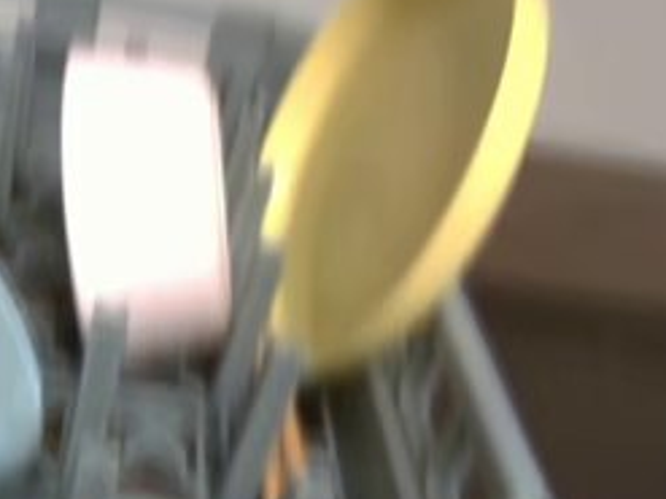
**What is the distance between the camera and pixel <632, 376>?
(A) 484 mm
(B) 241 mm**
(A) 484 mm

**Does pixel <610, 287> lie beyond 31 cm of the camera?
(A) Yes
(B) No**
(A) Yes

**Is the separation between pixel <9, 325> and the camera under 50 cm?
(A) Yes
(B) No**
(A) Yes

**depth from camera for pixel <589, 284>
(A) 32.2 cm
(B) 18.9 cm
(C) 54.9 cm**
(C) 54.9 cm

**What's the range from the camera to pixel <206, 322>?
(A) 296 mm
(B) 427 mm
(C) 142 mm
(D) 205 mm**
(A) 296 mm

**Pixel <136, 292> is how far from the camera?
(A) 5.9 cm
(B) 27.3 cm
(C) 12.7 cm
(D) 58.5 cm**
(B) 27.3 cm

